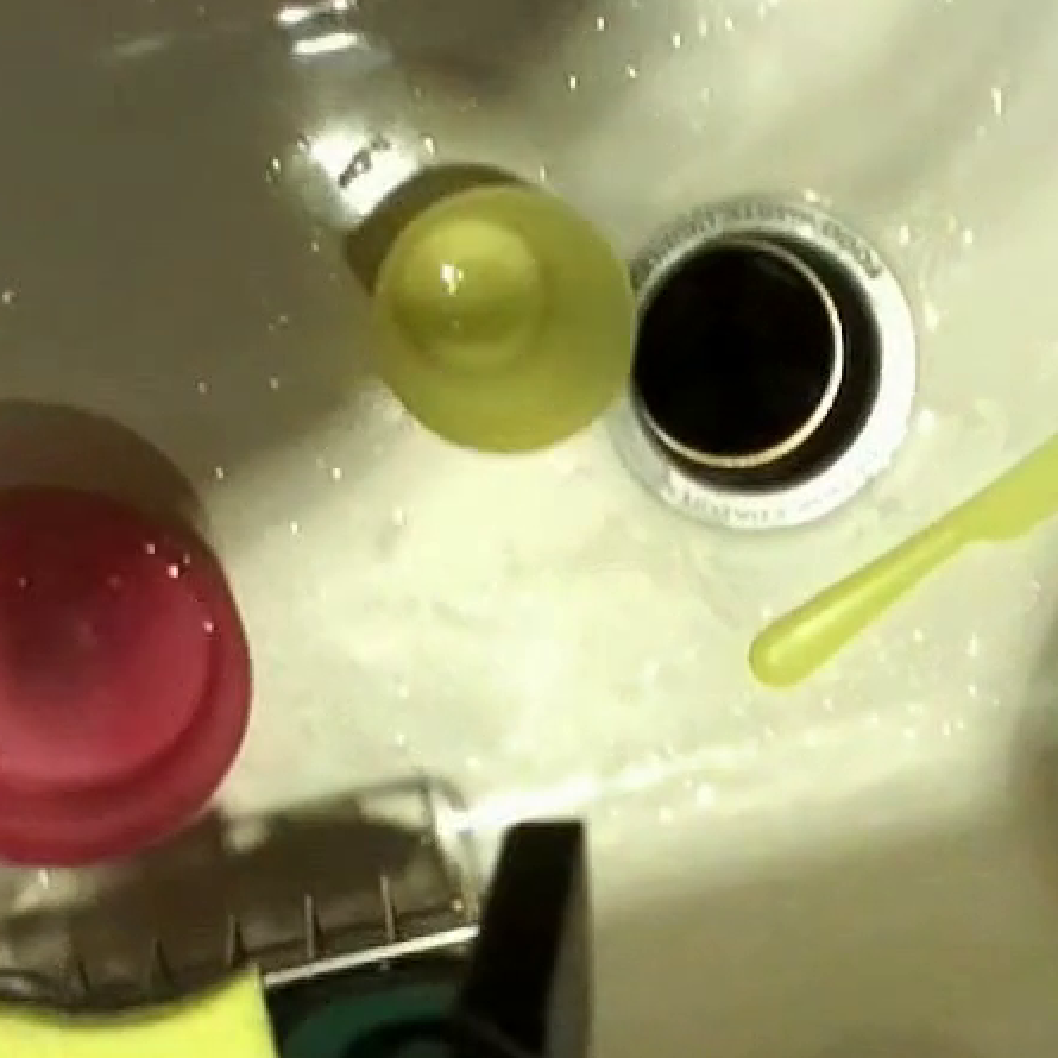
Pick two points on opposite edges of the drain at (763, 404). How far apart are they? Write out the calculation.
True size ≈ 11.1 cm
Edges: (748, 527), (790, 204)
Size in pixels = sqrt((790 - 748)^2 + (527 - 204)^2) = 326 px
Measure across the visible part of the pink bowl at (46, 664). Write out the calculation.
True size ≈ 12.0 cm
Edges: (43, 488), (43, 864)
Size in pixels = 864 - 488 = 376 px
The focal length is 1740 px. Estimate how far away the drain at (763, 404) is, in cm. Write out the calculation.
Distance = focal length * true size / size in pixels = 1740 * 11.1 / 326 = 59.2 cm
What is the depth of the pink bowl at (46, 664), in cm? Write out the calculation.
Distance = focal length * true size / size in pixels = 1740 * 12.0 / 376 = 55.5 cm
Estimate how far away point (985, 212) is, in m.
0.60
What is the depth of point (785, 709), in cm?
64.2
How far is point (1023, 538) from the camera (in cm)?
63.9
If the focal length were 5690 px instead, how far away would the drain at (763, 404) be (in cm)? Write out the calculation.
Distance = focal length * true size / size in pixels = 5690 * 11.1 / 326 = 193.7 cm
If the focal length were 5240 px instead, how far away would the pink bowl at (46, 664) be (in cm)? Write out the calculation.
Distance = focal length * true size / size in pixels = 5240 * 12.0 / 376 = 167.2 cm
